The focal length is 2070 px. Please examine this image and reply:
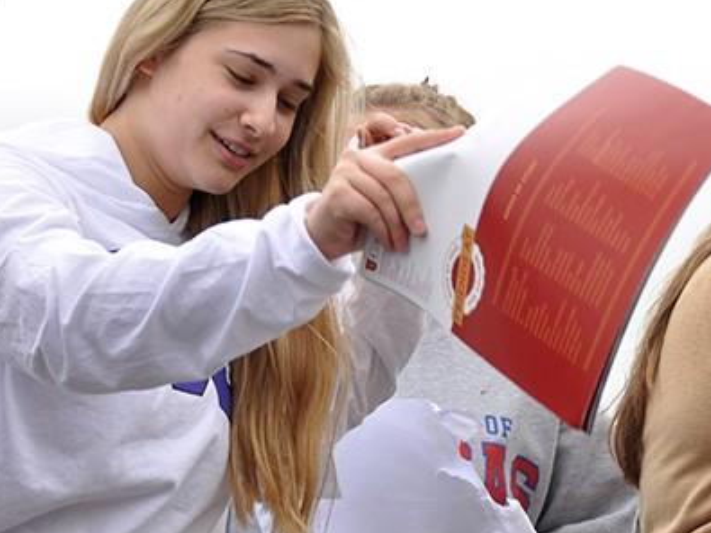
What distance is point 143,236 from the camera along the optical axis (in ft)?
8.67

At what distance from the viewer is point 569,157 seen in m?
2.11

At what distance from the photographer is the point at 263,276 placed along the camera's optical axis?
7.11 ft

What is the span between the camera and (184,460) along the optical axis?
8.46ft

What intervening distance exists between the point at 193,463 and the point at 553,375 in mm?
657

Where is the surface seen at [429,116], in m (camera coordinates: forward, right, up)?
(3.72, 0.13, 0.27)

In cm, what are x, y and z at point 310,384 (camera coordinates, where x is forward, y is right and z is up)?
(275, -6, -16)

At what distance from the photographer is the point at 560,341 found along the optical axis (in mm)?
2094

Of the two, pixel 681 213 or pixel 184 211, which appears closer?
pixel 681 213

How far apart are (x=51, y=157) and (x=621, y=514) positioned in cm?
159

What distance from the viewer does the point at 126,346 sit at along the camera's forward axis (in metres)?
2.19

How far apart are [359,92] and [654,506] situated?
748mm

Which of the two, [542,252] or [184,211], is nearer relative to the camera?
[542,252]

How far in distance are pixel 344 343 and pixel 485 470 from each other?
0.83 meters

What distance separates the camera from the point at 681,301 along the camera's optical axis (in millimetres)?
2642

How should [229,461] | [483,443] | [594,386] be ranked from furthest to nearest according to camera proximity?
[483,443] > [229,461] > [594,386]

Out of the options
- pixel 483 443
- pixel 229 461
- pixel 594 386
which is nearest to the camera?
pixel 594 386

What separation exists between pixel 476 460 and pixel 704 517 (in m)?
1.03

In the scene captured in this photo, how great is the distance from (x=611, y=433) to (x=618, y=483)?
0.95m

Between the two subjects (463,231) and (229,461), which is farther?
(229,461)

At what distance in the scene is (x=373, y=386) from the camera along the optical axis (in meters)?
2.94

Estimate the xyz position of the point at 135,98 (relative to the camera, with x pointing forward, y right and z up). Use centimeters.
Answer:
(278, -29, 22)

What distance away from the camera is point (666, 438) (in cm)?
263
